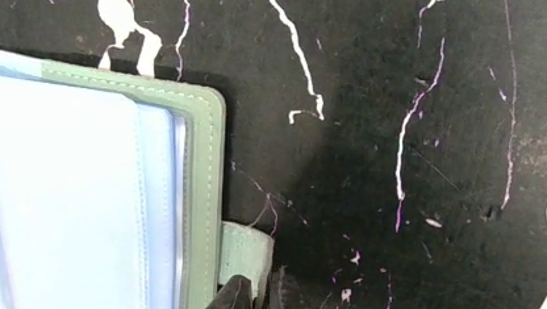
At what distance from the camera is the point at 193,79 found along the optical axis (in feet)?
0.551

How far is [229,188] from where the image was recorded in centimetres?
17.5

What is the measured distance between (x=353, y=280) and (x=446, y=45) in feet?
0.241

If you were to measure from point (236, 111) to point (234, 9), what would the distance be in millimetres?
28

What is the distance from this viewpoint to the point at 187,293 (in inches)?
7.19

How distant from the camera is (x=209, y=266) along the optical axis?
0.178 metres

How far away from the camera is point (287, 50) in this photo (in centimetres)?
15.7

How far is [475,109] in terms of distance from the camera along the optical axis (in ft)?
0.485

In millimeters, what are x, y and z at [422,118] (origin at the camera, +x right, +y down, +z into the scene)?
(40, -9, 152)

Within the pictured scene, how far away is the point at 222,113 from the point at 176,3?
3.2 centimetres

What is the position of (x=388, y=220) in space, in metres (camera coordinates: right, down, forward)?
(0.033, 0.019, 0.163)

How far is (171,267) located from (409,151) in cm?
8.2

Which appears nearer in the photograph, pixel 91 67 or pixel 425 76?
pixel 425 76

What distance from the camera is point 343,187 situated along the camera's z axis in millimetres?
164

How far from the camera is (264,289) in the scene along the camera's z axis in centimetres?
17.9

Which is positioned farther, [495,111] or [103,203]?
[103,203]

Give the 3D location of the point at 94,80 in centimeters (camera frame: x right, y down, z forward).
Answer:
(-5.4, -2.2, 17.6)

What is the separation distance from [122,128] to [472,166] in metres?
0.100

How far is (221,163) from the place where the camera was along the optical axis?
0.170 m

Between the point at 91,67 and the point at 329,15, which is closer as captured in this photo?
the point at 329,15

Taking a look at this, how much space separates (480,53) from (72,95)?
0.114 m
